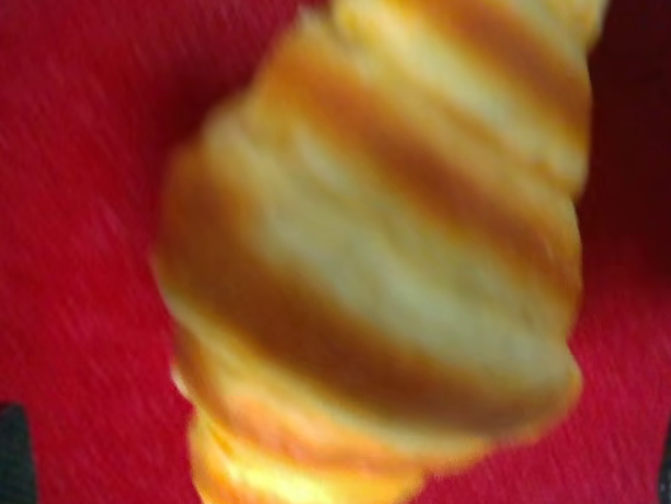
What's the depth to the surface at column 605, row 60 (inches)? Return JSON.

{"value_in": 5.9}

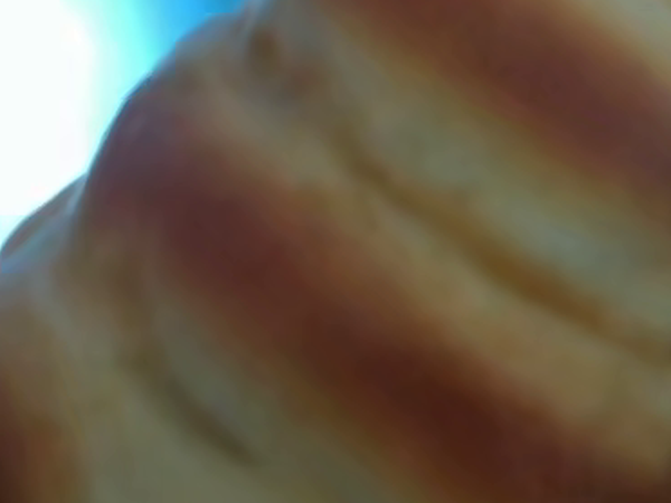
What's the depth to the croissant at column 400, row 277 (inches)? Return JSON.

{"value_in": 2.8}

